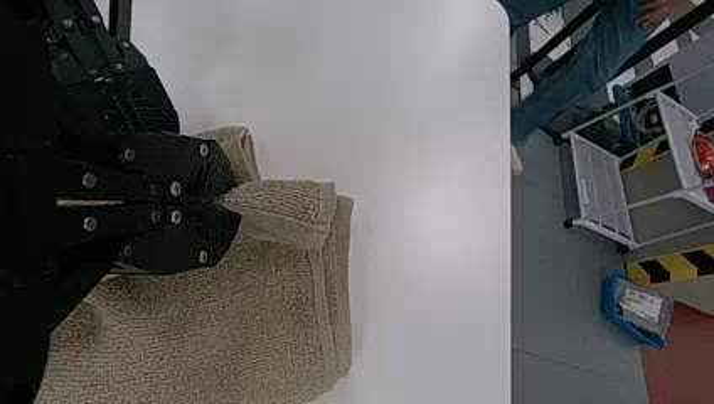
- How far from the camera would you say the spot at [566, 292] is (feet)? Answer in a sentence.
- It's about 5.3 feet away.
- How far is the spot at [684, 312] away from the spot at [566, 292] (feet)? Tell me briefly.
- Best guess: 3.1 feet.
- Which is nearer to us in this shot, the spot at [468, 123] or the spot at [578, 34]? Answer in a sentence.
- Pretty sure it's the spot at [468, 123].
